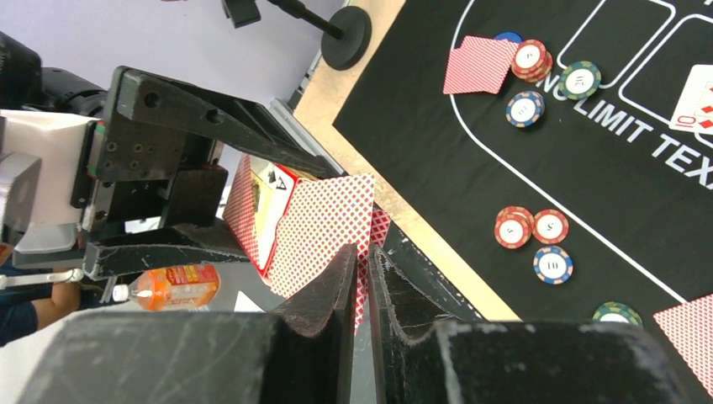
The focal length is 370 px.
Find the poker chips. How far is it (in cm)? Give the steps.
Location: (549, 225)
Edges: (550, 209), (550, 243)
Size in pixels = 243 - 209 = 34 px
True size ~ 4.0 cm
Depth = focal length * true size / size in pixels = 370 * 4.0 / 34 = 43.5 cm
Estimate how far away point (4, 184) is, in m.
0.140
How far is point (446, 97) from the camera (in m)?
0.517
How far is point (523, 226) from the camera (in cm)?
42.6
